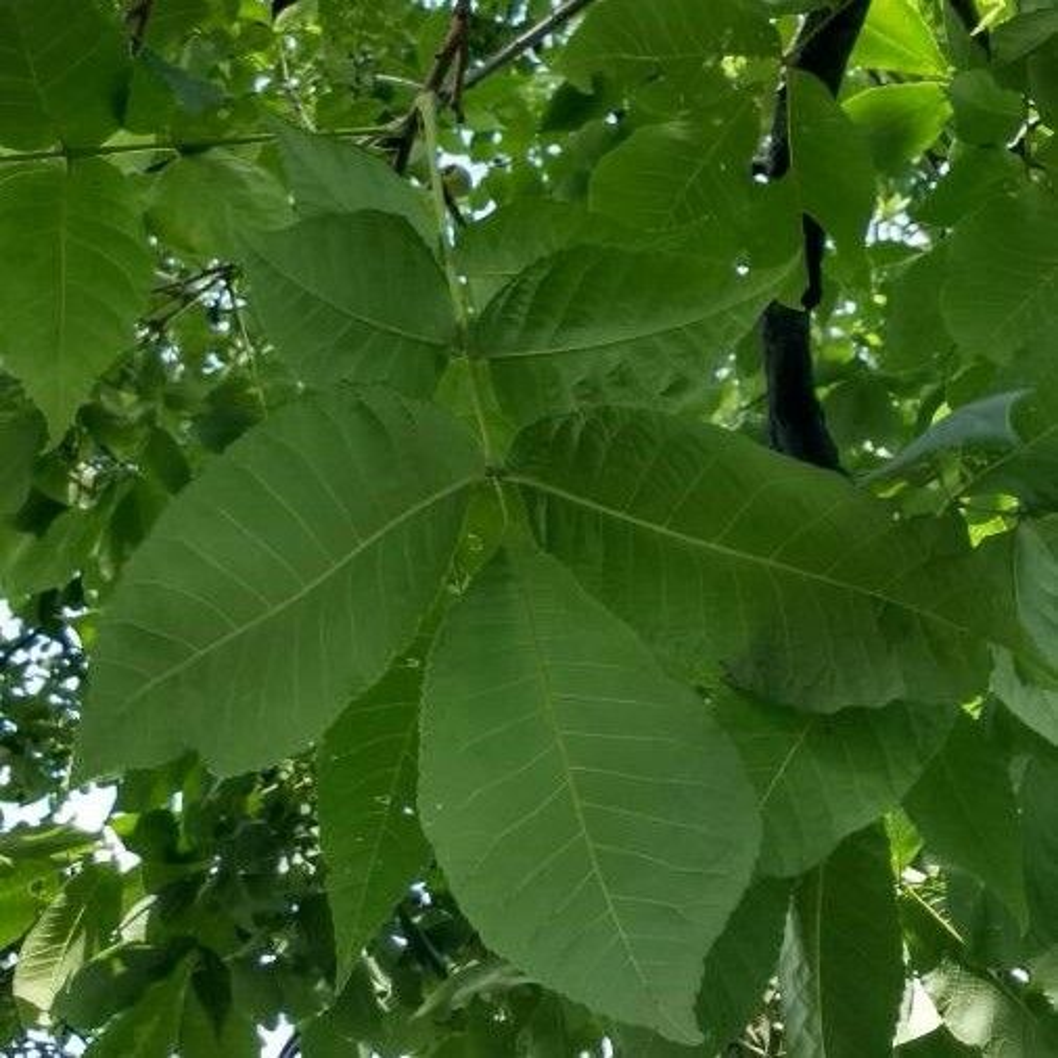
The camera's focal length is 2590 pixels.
[request] What's the span of the large green leaflet near column 580, row 797 along its longest direction?
[reply] 6.1 inches.
[request] Do you know how wide the large green leaflet near column 580, row 797 is?
[reply] 3.6 inches.
[request] distance from camera to the large green leaflet near column 580, row 797?
[reply] 30.8 inches.
